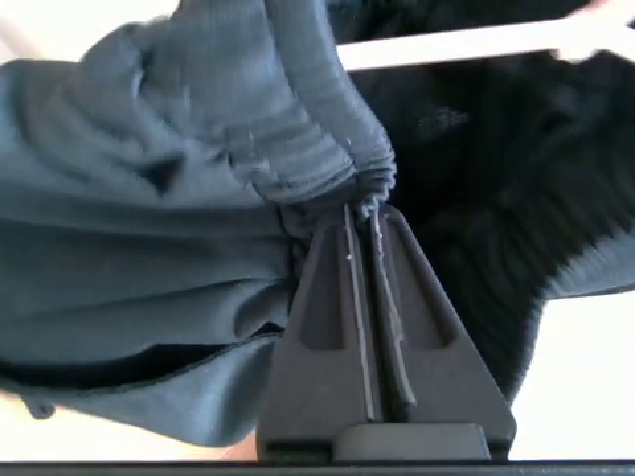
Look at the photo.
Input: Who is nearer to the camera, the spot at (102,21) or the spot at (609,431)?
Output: the spot at (102,21)
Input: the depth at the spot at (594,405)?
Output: 1.23 meters
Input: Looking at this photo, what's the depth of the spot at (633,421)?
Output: 1.23 meters
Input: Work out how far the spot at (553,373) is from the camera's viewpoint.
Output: 1.24 meters
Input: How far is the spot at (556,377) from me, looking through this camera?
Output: 1.24 meters
